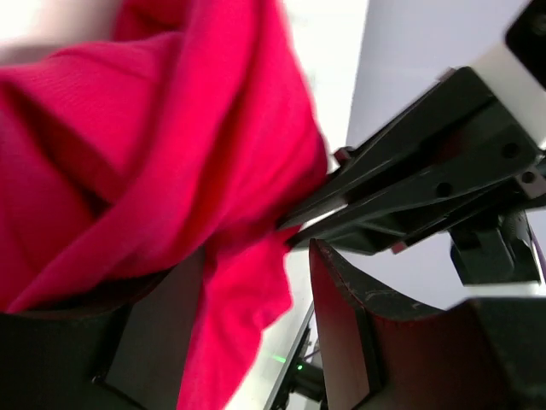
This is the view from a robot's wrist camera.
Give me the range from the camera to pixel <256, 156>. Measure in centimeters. 13.3 centimeters
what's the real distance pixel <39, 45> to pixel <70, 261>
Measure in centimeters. 6.2 centimeters
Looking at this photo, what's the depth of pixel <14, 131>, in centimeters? 8.9 centimeters
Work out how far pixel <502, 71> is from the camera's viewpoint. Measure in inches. 6.6 inches
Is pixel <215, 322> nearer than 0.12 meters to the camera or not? No
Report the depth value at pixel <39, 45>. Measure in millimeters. 93 millimeters
